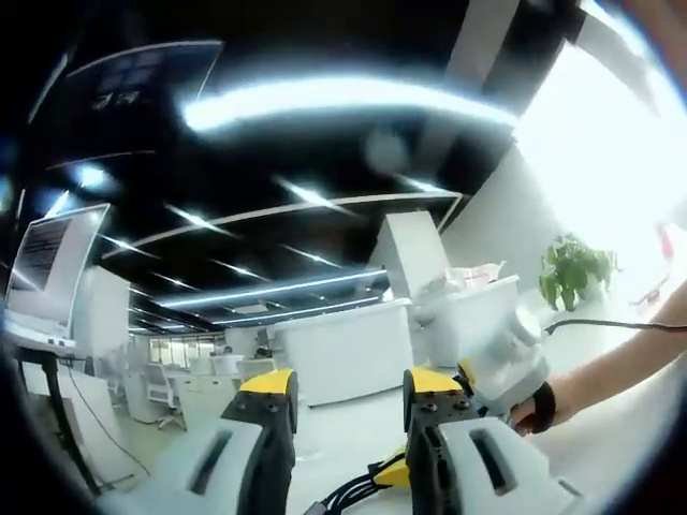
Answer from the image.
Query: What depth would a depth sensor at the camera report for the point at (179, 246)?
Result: 303 cm
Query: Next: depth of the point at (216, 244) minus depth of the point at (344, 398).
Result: 270 cm
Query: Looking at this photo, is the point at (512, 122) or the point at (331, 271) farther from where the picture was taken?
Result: the point at (331, 271)
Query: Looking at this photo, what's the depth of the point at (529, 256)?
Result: 222 cm
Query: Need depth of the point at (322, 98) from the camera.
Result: 154 cm
